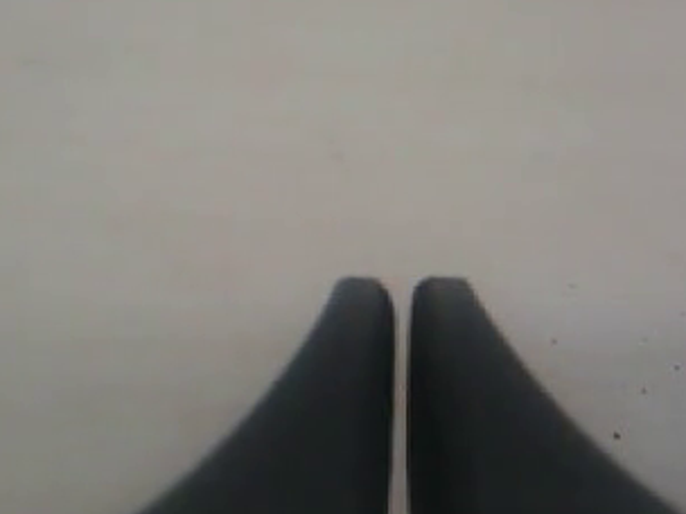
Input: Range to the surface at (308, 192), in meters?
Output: around 0.449 m
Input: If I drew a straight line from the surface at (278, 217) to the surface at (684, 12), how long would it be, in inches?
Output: around 11.9 in
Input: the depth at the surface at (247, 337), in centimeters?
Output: around 38.5 cm
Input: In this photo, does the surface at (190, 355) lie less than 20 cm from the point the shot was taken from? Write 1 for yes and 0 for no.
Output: 0
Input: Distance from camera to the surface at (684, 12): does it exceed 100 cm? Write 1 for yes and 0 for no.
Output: 0
